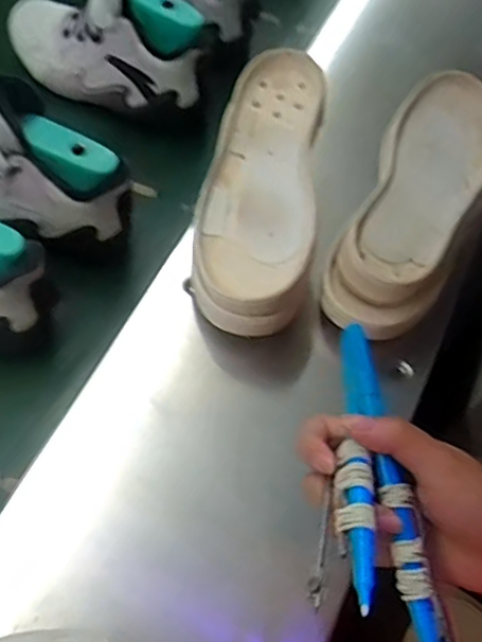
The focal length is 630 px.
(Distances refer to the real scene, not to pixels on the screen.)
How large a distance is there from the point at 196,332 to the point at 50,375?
0.467 ft

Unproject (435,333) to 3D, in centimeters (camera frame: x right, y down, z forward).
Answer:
(15.0, 1.1, 50.4)

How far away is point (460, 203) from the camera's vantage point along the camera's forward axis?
21.48 inches

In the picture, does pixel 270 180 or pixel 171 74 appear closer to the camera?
pixel 270 180

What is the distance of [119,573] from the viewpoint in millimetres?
402

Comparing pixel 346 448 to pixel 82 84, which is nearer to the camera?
pixel 346 448

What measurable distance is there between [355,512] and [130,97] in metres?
0.506

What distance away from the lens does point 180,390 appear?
0.478m

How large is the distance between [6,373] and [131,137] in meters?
0.300

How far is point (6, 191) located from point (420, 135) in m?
0.345

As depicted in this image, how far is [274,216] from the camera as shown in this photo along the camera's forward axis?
0.520 m

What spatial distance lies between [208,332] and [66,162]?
0.172 m

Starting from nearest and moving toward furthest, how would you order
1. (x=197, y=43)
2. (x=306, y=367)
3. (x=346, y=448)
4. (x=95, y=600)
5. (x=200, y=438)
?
(x=346, y=448)
(x=95, y=600)
(x=200, y=438)
(x=306, y=367)
(x=197, y=43)

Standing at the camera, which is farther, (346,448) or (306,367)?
(306,367)

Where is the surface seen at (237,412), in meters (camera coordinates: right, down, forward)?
(-0.003, 0.072, 0.488)

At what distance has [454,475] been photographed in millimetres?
291

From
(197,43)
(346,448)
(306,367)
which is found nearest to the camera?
(346,448)

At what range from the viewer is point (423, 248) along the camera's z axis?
0.516m

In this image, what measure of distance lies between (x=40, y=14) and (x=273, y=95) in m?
0.279

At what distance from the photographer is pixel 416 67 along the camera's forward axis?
72.0 centimetres

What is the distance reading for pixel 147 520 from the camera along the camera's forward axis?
0.422m

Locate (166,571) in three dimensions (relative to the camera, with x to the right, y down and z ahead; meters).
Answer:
(-0.050, 0.169, 0.408)

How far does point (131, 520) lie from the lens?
0.420 meters
